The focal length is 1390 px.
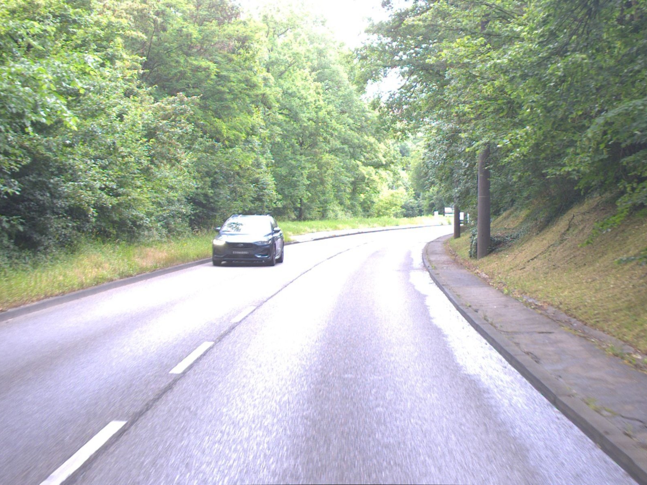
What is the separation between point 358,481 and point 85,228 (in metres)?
25.4

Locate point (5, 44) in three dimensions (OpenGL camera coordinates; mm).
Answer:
(-5705, 3520, -24897)

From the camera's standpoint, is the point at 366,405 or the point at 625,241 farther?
the point at 625,241

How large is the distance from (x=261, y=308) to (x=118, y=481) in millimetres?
13992

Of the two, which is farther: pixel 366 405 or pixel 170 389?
pixel 170 389

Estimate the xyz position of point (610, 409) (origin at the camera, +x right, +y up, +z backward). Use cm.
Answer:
(213, -123, -1029)

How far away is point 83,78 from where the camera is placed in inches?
996

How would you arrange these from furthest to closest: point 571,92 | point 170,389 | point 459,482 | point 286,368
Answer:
1. point 571,92
2. point 286,368
3. point 170,389
4. point 459,482

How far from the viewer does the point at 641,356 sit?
13713 millimetres

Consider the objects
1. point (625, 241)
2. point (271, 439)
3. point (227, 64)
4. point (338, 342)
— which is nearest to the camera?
point (271, 439)

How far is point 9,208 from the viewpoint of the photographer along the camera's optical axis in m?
28.8

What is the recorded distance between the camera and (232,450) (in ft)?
29.4

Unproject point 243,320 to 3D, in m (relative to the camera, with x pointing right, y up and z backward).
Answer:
(-1.11, -1.07, -19.18)

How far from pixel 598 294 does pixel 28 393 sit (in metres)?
10.8

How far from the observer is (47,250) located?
29.0 metres

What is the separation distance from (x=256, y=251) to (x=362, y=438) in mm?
31062

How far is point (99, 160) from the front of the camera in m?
32.5

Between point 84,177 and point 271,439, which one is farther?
point 84,177

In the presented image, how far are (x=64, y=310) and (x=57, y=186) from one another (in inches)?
319

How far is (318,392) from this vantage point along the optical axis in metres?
11.9

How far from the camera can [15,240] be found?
2677 cm

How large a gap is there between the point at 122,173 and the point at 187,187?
11.2m

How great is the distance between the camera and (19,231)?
28.4 meters
